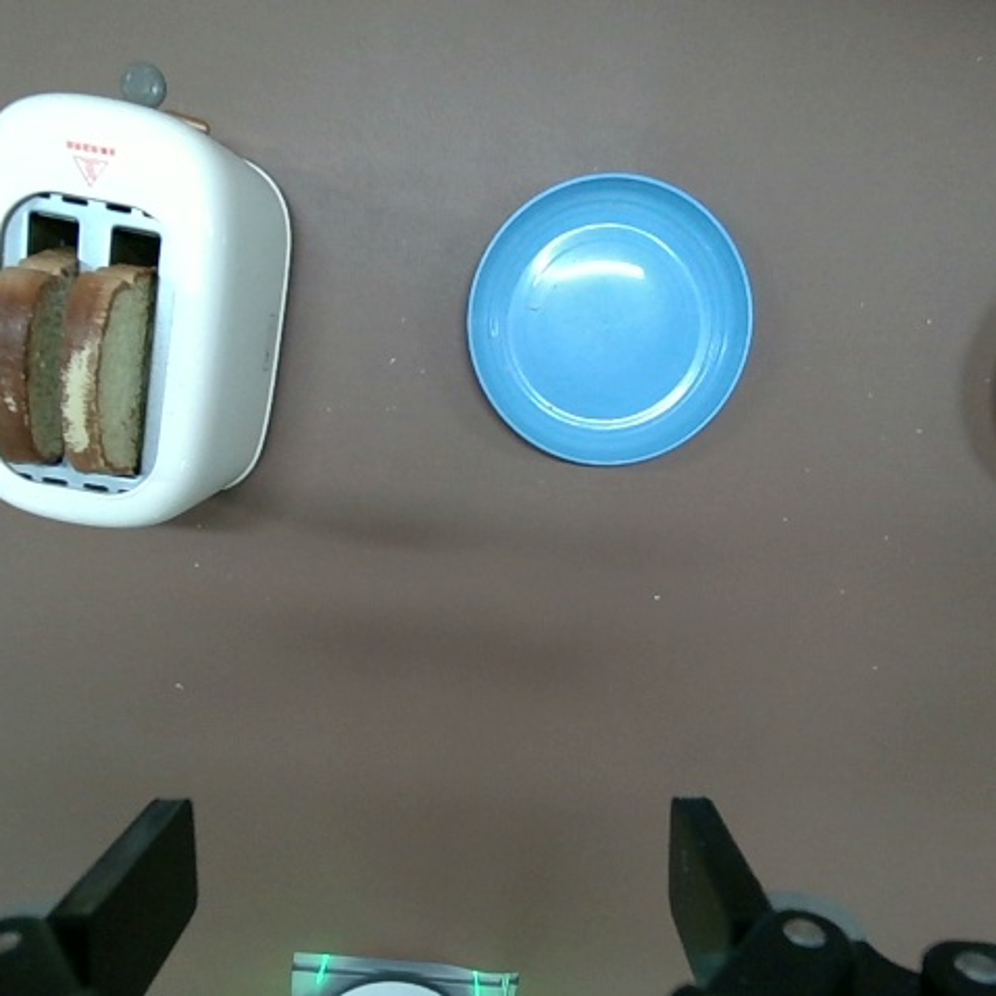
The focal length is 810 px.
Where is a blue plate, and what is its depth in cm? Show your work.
Location: (611, 296)
Endpoints: (610, 176), (610, 463)
Apparent span = 463 - 176 = 287 px
Real span ~ 19.7 cm
Distance from the camera = focal length * real span / apparent span = 810 * 19.7 / 287 = 55.6 cm
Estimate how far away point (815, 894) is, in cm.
69.6
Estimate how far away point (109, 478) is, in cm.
43.3
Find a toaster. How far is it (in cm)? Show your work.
Location: (111, 178)
Endpoints: (75, 521), (135, 104)
Apparent span = sqrt((135 - 75)**2 + (521 - 104)**2) = 421 px
Real span ~ 21.6 cm
Distance from the camera = focal length * real span / apparent span = 810 * 21.6 / 421 = 41.6 cm
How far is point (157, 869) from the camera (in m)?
0.13
